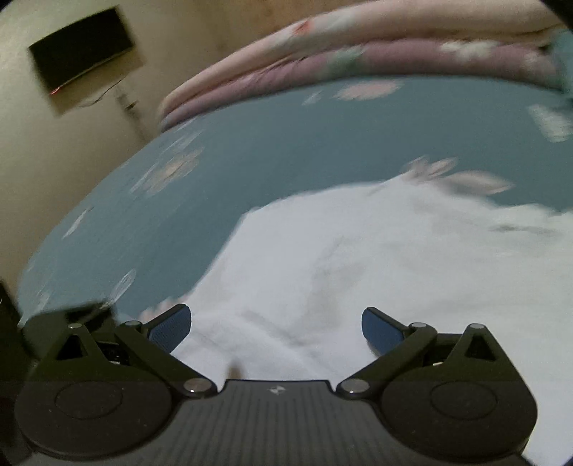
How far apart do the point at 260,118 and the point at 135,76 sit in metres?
1.53

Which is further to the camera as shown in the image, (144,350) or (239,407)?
(144,350)

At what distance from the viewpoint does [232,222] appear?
281mm

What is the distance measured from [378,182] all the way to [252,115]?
0.47 meters

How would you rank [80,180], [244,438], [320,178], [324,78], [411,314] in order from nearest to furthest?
[244,438] < [411,314] < [320,178] < [324,78] < [80,180]

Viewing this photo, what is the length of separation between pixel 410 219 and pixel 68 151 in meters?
1.75

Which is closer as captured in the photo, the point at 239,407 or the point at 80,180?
the point at 239,407

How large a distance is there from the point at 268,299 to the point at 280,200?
0.12 meters

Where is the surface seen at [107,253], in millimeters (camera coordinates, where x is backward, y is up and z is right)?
(-369, -12, -276)

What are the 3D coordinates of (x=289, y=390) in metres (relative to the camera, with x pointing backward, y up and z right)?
(-0.051, -0.031, 0.002)

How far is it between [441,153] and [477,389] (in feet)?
0.87

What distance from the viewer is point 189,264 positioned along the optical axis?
259 millimetres

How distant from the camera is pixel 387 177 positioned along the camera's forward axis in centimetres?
23.6

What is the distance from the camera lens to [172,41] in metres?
1.49

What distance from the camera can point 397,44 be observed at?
17.52 inches

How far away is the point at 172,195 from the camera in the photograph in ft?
1.36

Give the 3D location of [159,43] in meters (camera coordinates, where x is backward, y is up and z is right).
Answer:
(-1.412, 1.514, -0.884)

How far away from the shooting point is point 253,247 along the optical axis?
0.23 metres

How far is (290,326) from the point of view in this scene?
0.17 metres

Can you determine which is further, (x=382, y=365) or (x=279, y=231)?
(x=279, y=231)

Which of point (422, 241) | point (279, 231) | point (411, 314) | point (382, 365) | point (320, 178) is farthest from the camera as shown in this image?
point (320, 178)

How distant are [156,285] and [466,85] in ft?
2.00

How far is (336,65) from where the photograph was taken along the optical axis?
1.840 ft
